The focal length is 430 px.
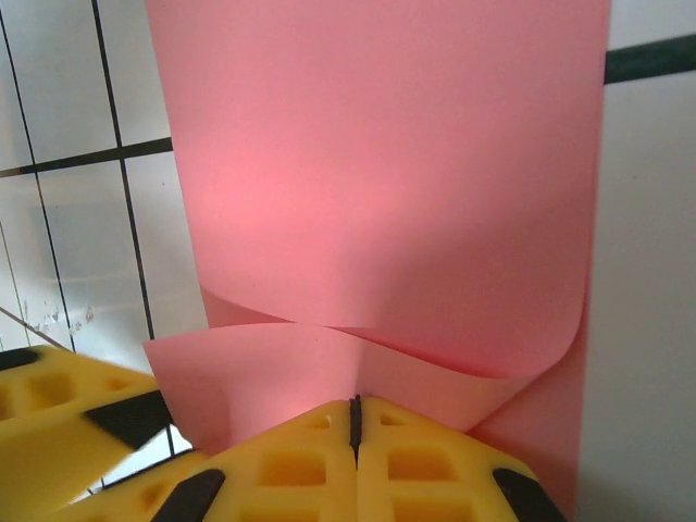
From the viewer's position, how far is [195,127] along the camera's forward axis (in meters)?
0.11

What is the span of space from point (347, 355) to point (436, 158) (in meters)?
0.05

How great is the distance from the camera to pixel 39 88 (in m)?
0.18

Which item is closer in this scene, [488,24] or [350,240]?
[488,24]

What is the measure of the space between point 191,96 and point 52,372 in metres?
0.08

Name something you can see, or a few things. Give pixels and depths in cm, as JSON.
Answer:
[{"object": "sheet", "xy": [382, 162], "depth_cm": 7.8}]

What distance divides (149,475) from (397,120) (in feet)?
0.31

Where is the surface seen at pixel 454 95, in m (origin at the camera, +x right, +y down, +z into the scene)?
(0.017, -0.027, 0.067)

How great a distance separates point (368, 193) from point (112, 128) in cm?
11.1

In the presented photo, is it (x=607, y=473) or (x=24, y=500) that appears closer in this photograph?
(x=607, y=473)

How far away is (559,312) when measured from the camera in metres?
0.06

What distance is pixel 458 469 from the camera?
64mm

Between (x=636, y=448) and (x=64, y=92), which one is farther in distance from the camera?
(x=64, y=92)

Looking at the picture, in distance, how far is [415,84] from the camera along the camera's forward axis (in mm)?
71

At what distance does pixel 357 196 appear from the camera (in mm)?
83

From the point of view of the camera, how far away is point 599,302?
6.0 cm

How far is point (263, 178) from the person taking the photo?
9.9 cm

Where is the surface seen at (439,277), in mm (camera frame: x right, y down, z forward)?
(16, 2, 76)
